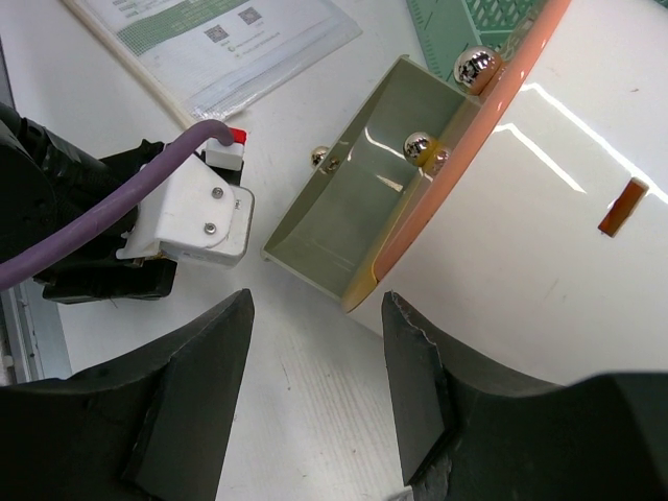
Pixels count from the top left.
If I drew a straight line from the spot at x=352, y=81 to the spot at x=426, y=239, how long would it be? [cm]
33.5 centimeters
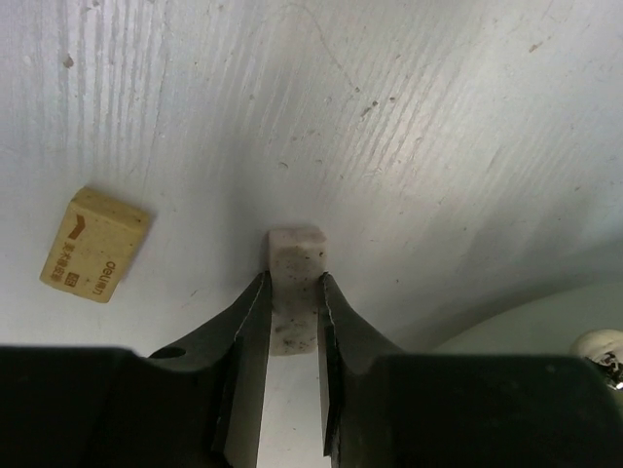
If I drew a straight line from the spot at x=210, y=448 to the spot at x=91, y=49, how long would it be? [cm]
10.2 centimeters
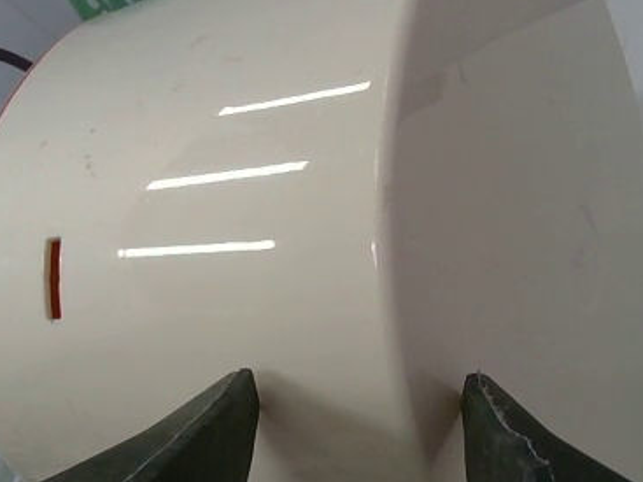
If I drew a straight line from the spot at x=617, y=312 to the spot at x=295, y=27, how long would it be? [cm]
15.9 centimeters
